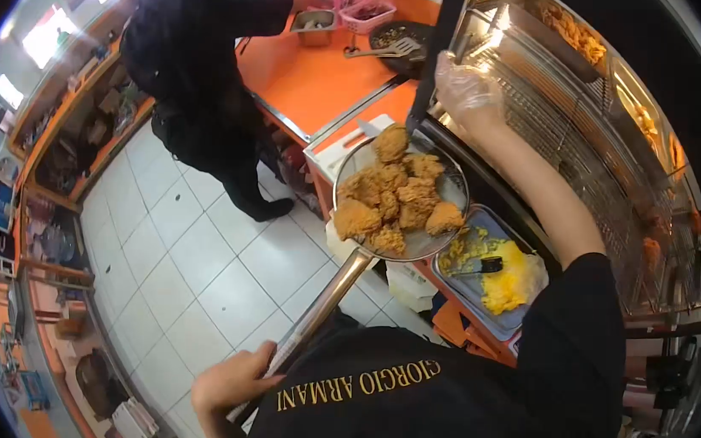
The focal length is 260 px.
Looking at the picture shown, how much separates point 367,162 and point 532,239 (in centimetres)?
47.1

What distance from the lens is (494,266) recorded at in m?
0.535

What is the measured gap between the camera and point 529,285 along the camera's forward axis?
50.9cm

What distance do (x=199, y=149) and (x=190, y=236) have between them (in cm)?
94.9

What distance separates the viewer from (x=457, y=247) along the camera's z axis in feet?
1.939

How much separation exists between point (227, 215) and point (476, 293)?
4.784ft

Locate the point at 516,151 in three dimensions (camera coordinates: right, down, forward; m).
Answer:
(0.221, -0.092, 0.290)

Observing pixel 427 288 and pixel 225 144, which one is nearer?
pixel 225 144

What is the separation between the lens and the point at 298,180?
4.717 feet

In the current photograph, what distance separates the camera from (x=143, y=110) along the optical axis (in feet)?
5.691

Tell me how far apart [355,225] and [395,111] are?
1.416ft

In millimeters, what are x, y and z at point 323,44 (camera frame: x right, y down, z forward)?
(-96, -614, 765)

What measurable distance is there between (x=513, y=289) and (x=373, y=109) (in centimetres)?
62.6

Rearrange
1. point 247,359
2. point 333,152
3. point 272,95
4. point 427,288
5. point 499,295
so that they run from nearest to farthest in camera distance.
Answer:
point 247,359 < point 499,295 < point 333,152 < point 272,95 < point 427,288

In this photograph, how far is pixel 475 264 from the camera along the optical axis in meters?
0.581

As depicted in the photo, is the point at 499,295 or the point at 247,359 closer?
the point at 247,359

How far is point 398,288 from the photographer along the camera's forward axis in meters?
1.116

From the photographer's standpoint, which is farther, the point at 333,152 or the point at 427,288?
the point at 427,288

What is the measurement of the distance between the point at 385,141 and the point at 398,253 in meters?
0.251

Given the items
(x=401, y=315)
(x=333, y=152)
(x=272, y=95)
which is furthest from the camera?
(x=401, y=315)

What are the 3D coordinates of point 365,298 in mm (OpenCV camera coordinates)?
(81, 428, 1369)

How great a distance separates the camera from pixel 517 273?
526 mm

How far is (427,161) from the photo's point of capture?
1.851ft
